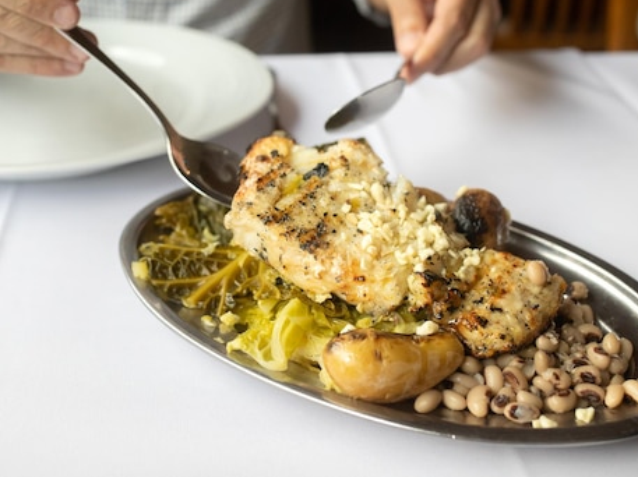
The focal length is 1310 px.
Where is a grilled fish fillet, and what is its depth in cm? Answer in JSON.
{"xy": [381, 246], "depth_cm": 72.7}
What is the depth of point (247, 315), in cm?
74.8
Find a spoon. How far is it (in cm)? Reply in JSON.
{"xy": [182, 149], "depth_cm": 87.6}
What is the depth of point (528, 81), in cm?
116.5
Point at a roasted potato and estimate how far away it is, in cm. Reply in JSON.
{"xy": [390, 363], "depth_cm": 66.4}
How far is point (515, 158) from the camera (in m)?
1.02
